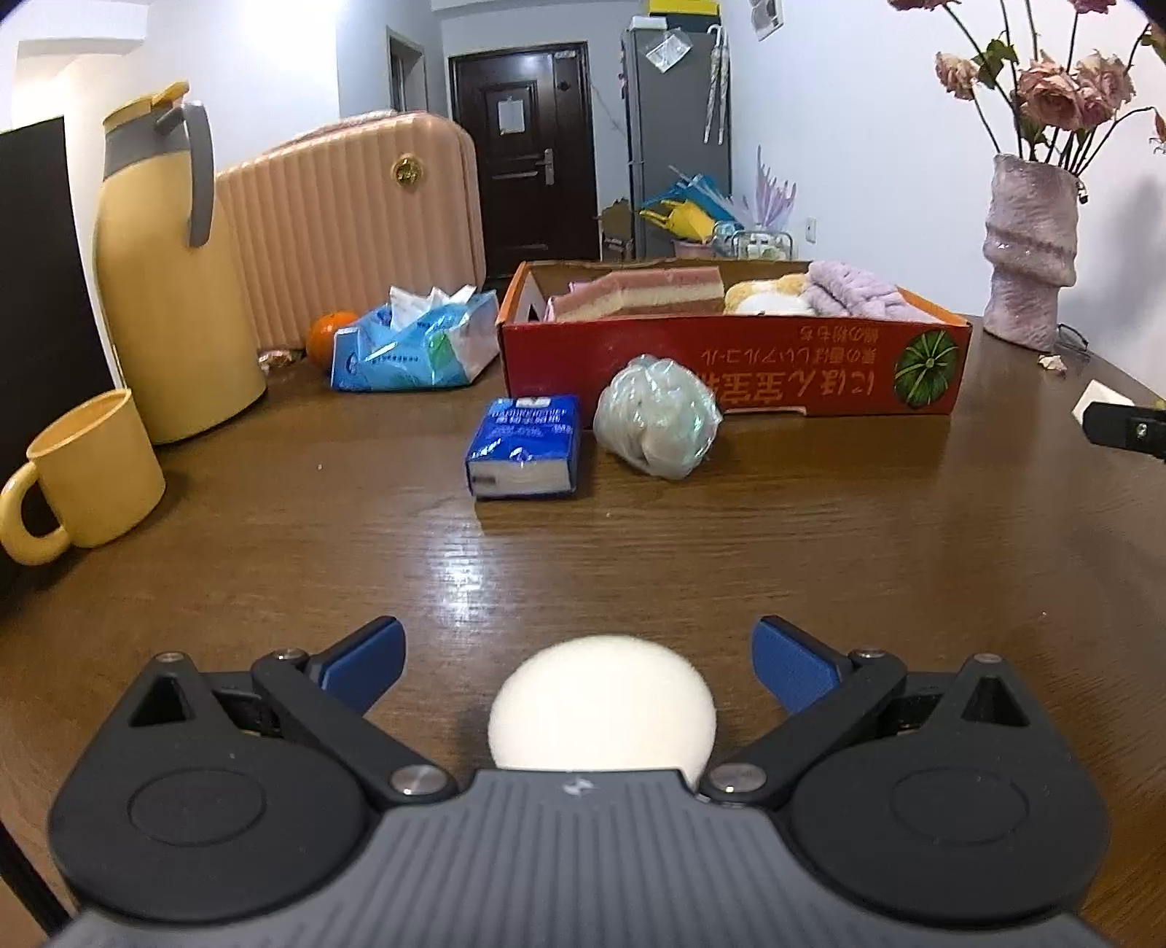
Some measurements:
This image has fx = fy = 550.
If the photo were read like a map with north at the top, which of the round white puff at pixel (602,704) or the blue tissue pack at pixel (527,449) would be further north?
the blue tissue pack
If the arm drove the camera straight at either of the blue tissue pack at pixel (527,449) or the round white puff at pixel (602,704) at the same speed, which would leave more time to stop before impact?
the blue tissue pack
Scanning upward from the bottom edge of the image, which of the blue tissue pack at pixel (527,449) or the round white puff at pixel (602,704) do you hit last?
the blue tissue pack
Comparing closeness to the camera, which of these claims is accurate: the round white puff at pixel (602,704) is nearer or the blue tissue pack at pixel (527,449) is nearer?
the round white puff is nearer
